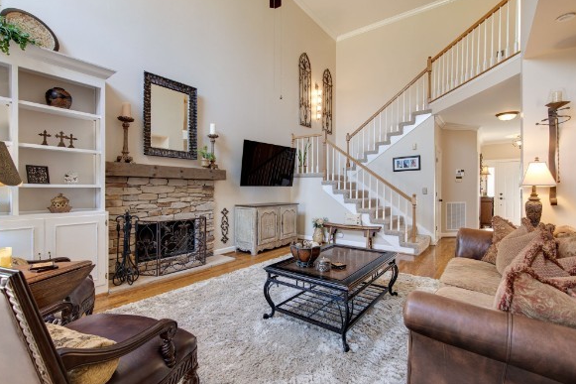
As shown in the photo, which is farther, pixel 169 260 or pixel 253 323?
pixel 169 260

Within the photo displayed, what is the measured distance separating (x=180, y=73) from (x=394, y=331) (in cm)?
432

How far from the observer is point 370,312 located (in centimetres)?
263

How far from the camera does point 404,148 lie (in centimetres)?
619

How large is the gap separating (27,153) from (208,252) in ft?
8.66

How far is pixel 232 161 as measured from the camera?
5065 mm

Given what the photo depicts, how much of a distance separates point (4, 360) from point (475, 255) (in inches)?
139

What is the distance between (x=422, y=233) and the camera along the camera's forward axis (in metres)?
5.96

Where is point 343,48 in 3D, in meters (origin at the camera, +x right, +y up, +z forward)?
(1.65, 4.28, 8.28)

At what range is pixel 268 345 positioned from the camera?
2.08 metres

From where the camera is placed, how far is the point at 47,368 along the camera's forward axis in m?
0.79

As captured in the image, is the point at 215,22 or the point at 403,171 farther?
the point at 403,171

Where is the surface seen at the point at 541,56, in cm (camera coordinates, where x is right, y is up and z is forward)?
(308, 165, 340)

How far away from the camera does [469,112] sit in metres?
5.60

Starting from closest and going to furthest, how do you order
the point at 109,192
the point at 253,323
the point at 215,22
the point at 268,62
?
the point at 253,323, the point at 109,192, the point at 215,22, the point at 268,62

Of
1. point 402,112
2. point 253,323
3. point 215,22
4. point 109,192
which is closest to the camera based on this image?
point 253,323

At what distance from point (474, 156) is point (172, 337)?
759cm

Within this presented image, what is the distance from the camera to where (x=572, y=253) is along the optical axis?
192 cm

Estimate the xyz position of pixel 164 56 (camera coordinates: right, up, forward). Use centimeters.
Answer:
(-179, 196, 398)

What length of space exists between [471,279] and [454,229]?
17.0 ft

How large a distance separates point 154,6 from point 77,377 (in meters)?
4.52

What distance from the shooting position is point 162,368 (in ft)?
3.90

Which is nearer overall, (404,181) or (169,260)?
(169,260)
